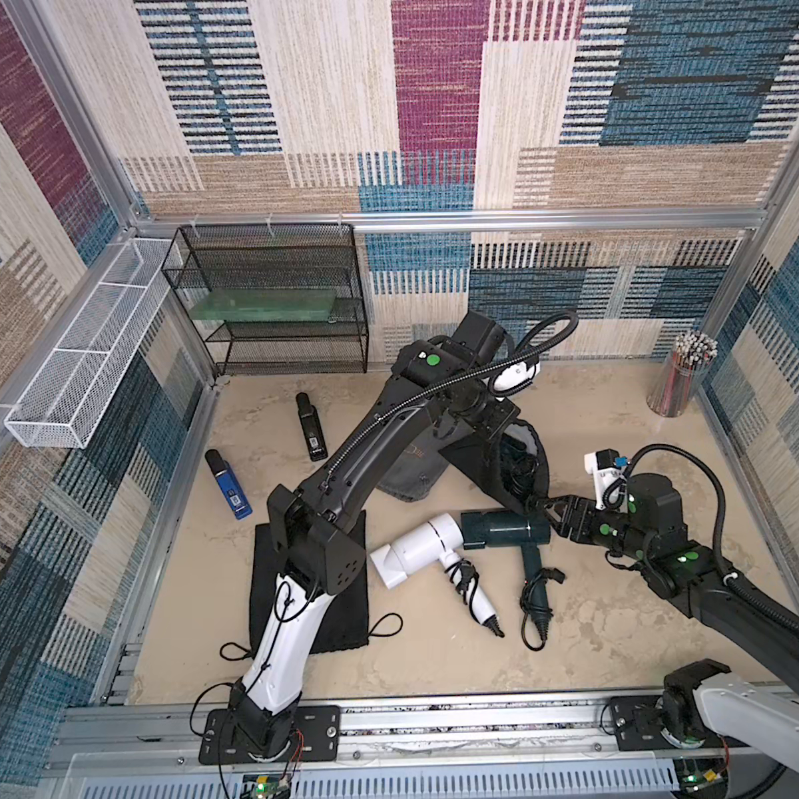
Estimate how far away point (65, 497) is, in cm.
78.5
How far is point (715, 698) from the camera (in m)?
0.62
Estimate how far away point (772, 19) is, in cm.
73.5
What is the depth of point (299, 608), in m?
0.58
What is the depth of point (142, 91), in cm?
78.9
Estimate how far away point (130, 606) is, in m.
0.93
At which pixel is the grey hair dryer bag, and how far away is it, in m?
(411, 475), 1.028 m
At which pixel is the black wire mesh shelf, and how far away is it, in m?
(261, 298), 1.089 m
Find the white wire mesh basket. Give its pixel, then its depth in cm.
(64, 400), 72.0 cm
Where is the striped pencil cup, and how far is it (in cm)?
(671, 394), 108.0 cm
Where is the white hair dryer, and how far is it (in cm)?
(416, 544), 88.9 cm
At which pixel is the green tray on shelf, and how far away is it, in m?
(230, 305), 1.006 m
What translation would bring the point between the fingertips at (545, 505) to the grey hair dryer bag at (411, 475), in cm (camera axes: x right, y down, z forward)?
-23.3, -2.9, 18.4
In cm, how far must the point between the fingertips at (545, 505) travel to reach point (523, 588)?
15.0
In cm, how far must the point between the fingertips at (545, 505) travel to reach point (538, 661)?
24.8
